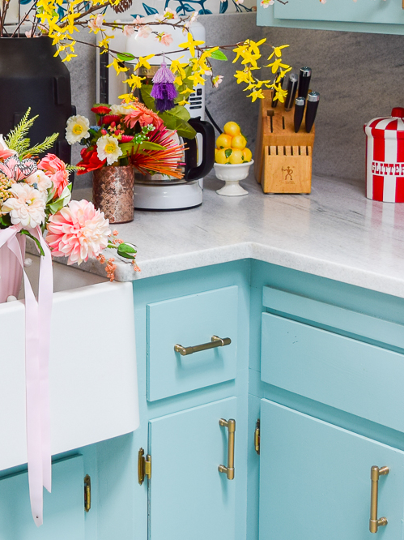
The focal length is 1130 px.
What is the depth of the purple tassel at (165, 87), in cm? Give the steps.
Edge pixels: (162, 63), (172, 108)
Actual span ≈ 9.4 cm
Apparent span = √((172 − 162)² + (108 − 63)²) = 46 px
Depth = focal length × actual span ÷ apparent span = 1130 × 9.4 ÷ 46 = 230.9 cm
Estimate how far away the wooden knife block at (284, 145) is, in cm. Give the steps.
Edge pixels: (281, 103), (274, 193)
Actual span ≈ 19.8 cm
Apparent span = √((281 − 274)² + (193 − 103)²) = 90 px
Depth = focal length × actual span ÷ apparent span = 1130 × 19.8 ÷ 90 = 248.6 cm
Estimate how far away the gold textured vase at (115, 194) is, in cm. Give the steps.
Edge pixels: (113, 165), (113, 223)
Actual span ≈ 11.4 cm
Apparent span = 223 − 165 = 58 px
Depth = focal length × actual span ÷ apparent span = 1130 × 11.4 ÷ 58 = 222.1 cm
